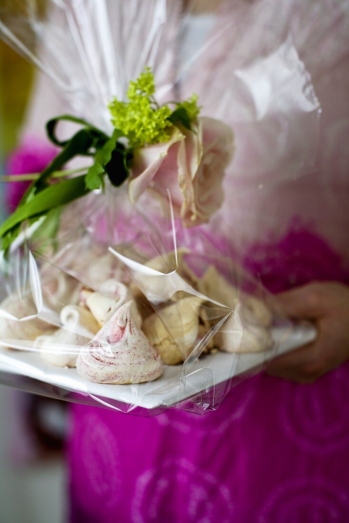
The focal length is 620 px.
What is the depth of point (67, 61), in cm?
52.8
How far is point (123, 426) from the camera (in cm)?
59.1
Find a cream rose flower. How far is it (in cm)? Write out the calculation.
Pixel: (186, 169)
Opposite edges: (133, 202), (232, 134)
Size in pixels = √((232 − 133)² + (202 − 134)²) = 120 px
True size ≈ 8.2 cm
Depth = focal length × true size ÷ size in pixels = 620 × 8.2 ÷ 120 = 42.4 cm
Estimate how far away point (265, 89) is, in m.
0.505
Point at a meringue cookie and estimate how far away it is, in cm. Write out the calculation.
Pixel: (120, 352)
Opposite edges: (79, 373), (146, 339)
Size in pixels = √((146 − 79)² + (373 − 339)²) = 75 px
True size ≈ 4.5 cm
Depth = focal length × true size ÷ size in pixels = 620 × 4.5 ÷ 75 = 37.2 cm
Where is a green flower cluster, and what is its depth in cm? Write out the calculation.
Pixel: (149, 113)
Opposite edges: (111, 113), (198, 112)
Size in pixels = √((198 − 111)² + (113 − 112)²) = 87 px
True size ≈ 5.8 cm
Depth = focal length × true size ÷ size in pixels = 620 × 5.8 ÷ 87 = 41.3 cm
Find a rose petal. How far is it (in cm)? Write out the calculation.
Pixel: (149, 165)
Opposite edges: (129, 197), (176, 127)
Size in pixels = √((176 − 129)² + (197 − 127)²) = 84 px
True size ≈ 5.5 cm
Depth = focal length × true size ÷ size in pixels = 620 × 5.5 ÷ 84 = 40.6 cm
